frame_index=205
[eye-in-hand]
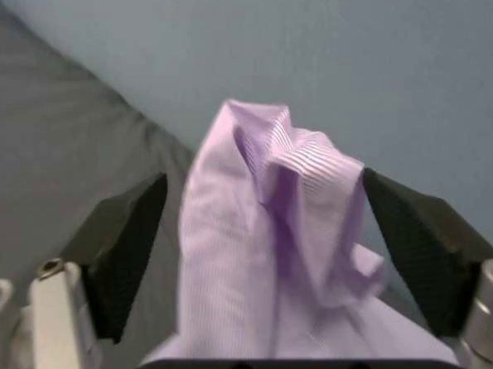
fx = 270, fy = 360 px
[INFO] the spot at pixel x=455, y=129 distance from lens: 0.344 m
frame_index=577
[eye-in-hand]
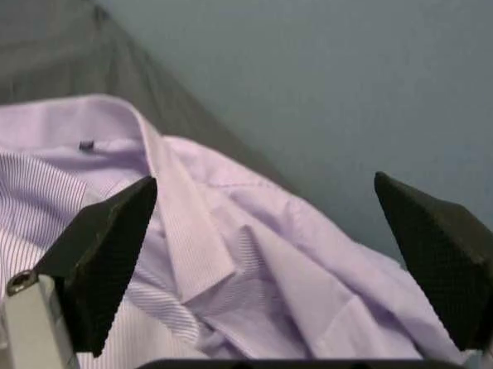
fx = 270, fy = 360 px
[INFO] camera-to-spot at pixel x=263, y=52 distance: 0.440 m
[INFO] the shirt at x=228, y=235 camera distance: 0.254 m
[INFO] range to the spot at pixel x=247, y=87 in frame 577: 0.474 m
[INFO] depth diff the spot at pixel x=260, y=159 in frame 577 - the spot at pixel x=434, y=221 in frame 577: 0.418 m
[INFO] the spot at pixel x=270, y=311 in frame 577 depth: 0.247 m
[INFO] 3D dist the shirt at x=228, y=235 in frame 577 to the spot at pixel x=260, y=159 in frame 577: 0.264 m
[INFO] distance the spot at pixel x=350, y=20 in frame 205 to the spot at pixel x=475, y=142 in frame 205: 0.194 m
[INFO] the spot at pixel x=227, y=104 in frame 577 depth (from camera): 0.501 m
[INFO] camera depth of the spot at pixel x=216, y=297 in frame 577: 0.232 m
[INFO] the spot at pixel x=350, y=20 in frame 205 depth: 0.366 m
